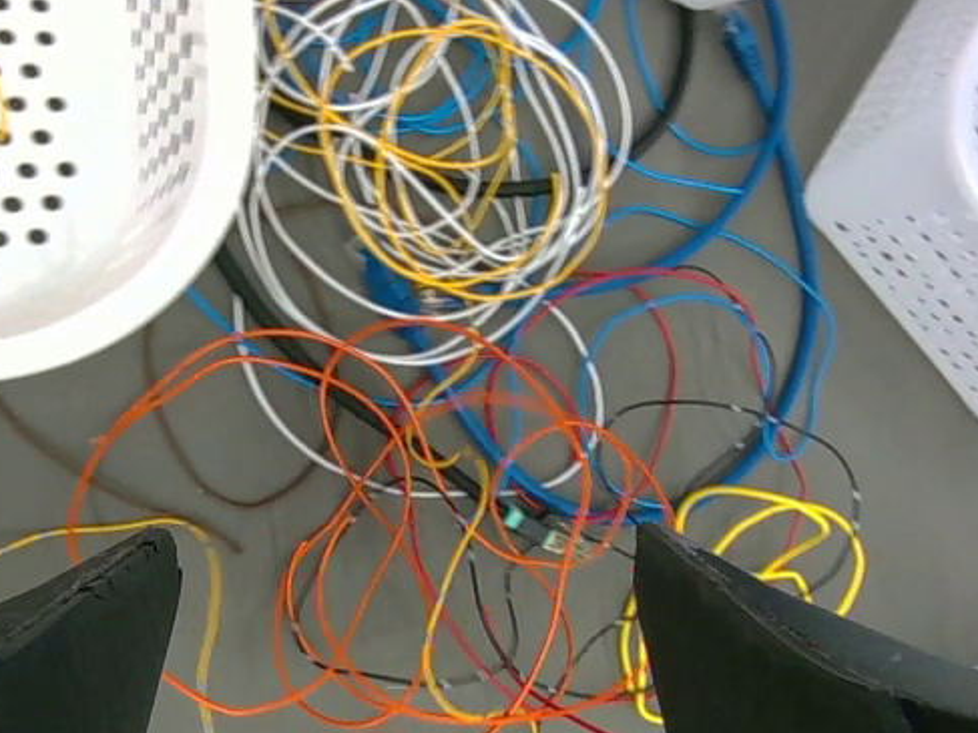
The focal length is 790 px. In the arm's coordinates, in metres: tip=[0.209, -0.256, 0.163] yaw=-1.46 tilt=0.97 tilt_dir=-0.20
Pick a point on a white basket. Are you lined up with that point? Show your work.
White basket: at (7, 262)
Where the gripper would land if it went straight down: (241, 511)
Error right in the picture ≈ -0.079 m
Error up in the picture ≈ 0.081 m
Picture right, in the arm's axes = (cos(yaw), sin(yaw)) = (cos(-1.46), sin(-1.46)) = (0.111, -0.994)
Picture up, in the arm's axes = (-sin(yaw), cos(yaw)) = (0.994, 0.111)
Move = error right × picture right + error up × picture up = -0.079 × (0.111, -0.994) + 0.081 × (0.994, 0.111) = (0.072, 0.088) m
New position = tip + move = (0.209, -0.256) + (0.072, 0.088) = (0.281, -0.168) m
Length of the move = √(0.072² + 0.088²) = 0.114 m
Lined up (within 0.02 m)? 0.114 ≥ 0.02, so no
